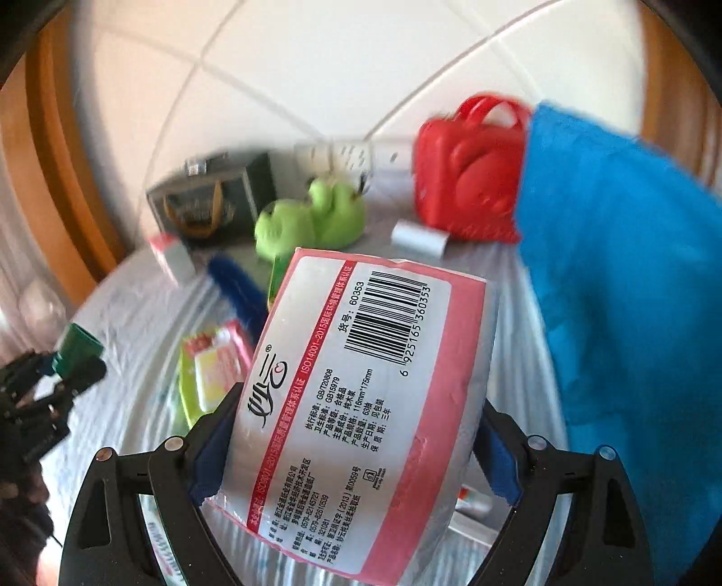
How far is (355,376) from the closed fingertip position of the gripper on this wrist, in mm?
46

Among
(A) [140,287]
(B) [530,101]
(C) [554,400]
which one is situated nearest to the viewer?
(C) [554,400]

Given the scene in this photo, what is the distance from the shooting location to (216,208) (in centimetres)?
47.6

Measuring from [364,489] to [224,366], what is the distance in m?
0.303

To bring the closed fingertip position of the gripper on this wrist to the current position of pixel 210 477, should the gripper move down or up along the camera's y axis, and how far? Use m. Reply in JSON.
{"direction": "down", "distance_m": 0.019}

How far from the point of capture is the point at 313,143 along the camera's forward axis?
1.644ft

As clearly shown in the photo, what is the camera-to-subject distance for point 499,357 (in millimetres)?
332

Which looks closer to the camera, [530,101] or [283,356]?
[283,356]

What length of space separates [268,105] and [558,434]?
0.734 meters

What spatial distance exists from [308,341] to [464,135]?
1.413 feet

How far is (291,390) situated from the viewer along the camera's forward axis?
87mm

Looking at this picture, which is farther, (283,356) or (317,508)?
(283,356)

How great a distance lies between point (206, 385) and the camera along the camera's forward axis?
302mm

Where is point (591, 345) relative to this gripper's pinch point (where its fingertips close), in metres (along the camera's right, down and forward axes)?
(0.202, -0.003, 0.045)

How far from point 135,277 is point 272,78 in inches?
21.87

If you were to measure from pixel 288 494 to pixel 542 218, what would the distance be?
0.367 m

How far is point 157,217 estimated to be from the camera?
0.492 metres

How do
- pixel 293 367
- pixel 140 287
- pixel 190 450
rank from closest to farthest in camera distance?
pixel 190 450 → pixel 293 367 → pixel 140 287

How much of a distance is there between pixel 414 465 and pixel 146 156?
2.683 ft

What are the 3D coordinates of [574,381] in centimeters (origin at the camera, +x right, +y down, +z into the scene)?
(21.1, 7.1, 20.1)

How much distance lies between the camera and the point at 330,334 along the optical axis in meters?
0.093

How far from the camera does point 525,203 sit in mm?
327

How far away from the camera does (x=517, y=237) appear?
1.523ft

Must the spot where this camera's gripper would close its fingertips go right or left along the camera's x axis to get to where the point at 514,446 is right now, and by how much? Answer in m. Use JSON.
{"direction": "right", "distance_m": 0.047}

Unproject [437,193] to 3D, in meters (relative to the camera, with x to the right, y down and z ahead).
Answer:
(0.141, -0.196, 0.434)

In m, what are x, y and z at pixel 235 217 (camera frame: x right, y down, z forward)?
(-0.244, -0.184, 0.508)

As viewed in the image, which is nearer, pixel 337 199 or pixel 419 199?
pixel 337 199
